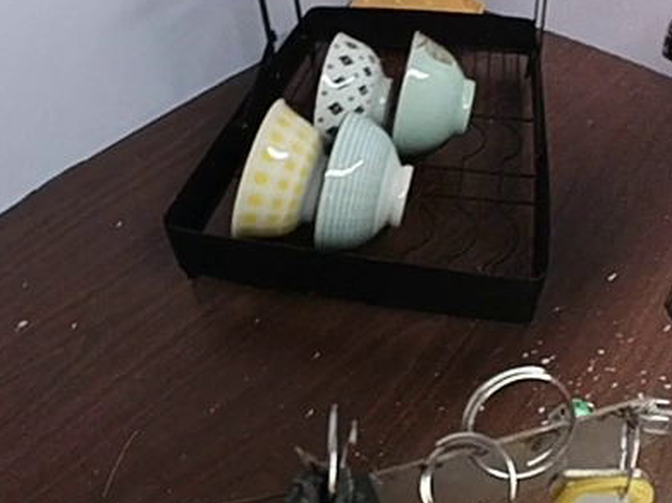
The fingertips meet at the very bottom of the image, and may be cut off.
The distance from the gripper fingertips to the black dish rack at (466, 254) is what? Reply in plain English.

Looks like 38cm.

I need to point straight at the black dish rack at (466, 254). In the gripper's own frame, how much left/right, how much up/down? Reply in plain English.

Move 11cm to the right and 15cm down.

